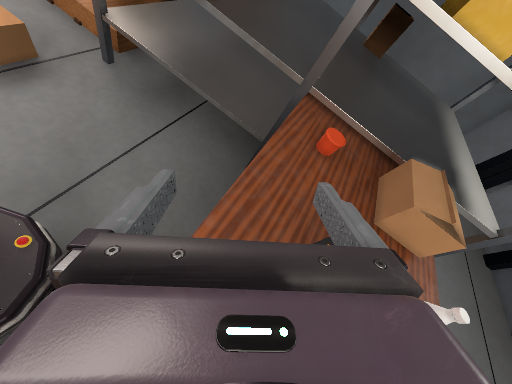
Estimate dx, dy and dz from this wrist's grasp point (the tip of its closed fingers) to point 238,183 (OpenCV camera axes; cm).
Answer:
(-5.1, -2.4, 51.5)

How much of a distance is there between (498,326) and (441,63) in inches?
179.94

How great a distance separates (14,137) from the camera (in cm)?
117.4

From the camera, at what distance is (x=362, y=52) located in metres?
1.928

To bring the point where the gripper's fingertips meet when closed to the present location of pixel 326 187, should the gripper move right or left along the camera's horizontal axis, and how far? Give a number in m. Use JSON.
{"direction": "right", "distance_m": 0.060}

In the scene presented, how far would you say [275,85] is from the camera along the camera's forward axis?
1945 mm

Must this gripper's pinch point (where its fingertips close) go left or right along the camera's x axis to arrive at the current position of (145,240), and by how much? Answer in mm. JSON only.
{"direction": "left", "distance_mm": 32}

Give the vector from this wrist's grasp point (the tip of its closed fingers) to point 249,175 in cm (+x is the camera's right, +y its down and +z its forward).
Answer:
(-1.6, -5.4, 55.1)

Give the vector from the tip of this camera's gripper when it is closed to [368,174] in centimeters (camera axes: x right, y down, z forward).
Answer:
(58.2, -8.6, 88.4)

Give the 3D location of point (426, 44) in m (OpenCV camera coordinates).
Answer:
(3.342, -2.891, 4.018)

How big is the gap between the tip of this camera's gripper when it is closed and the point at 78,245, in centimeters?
10.8

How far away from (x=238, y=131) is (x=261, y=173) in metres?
1.348

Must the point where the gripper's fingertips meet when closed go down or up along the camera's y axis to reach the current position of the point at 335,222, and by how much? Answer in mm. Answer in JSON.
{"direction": "down", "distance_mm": 23}

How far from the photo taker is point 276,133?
890mm

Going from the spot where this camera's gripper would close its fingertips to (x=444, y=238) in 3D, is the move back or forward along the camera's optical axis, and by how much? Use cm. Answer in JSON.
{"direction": "forward", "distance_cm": 61.0}

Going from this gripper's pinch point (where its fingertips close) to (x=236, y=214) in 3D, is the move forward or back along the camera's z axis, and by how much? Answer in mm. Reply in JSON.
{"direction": "forward", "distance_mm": 456}

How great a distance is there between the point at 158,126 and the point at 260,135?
2.678 feet

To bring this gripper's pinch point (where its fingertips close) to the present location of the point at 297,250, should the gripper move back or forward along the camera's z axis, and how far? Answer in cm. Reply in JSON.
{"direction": "back", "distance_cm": 8.8}

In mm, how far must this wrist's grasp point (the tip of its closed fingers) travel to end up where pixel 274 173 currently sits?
615

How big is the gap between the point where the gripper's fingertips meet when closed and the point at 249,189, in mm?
522
